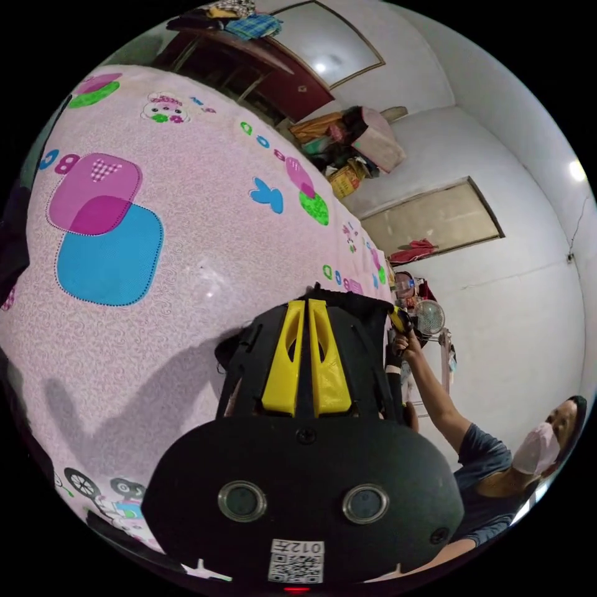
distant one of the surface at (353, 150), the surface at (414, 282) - The surface at (353, 150).
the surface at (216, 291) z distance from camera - 0.2 meters.
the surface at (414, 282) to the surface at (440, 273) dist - 0.6 meters.
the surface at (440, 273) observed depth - 1.5 meters.
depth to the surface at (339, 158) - 2.1 meters.
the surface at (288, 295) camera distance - 0.3 meters.
